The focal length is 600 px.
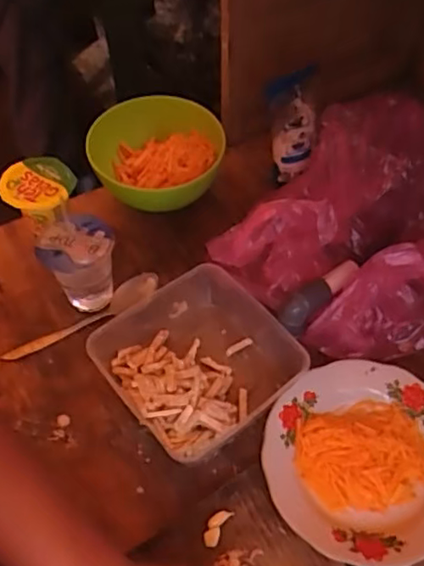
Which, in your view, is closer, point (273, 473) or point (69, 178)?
point (273, 473)

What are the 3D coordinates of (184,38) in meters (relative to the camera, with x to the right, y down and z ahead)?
(-0.091, -0.826, 2.078)

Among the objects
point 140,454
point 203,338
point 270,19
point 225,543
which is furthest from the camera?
point 270,19

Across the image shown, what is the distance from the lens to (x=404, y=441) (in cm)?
52.3

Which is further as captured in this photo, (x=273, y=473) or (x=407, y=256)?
(x=407, y=256)

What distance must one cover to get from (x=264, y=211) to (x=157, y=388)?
184 mm

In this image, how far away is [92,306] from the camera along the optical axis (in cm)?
63.8

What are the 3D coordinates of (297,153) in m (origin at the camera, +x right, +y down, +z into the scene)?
(0.099, -0.150, 0.696)

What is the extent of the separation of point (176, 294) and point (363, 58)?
0.415m

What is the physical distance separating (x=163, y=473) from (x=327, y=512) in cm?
15.1

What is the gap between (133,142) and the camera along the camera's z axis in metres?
0.748

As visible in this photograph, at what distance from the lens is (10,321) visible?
636 millimetres

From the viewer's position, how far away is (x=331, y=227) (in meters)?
0.530

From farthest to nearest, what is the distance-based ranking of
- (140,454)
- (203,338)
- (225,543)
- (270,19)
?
1. (270,19)
2. (203,338)
3. (140,454)
4. (225,543)

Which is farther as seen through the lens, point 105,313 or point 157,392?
point 105,313

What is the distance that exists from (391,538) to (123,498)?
23.3 cm

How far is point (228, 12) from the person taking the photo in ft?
2.154

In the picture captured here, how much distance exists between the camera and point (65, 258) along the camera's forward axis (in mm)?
565

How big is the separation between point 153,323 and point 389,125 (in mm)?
315

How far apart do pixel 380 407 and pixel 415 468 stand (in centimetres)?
6.4

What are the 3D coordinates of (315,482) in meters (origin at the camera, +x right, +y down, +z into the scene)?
(0.091, 0.177, 0.521)

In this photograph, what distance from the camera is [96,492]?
21.07 inches

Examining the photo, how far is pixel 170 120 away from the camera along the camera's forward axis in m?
0.716
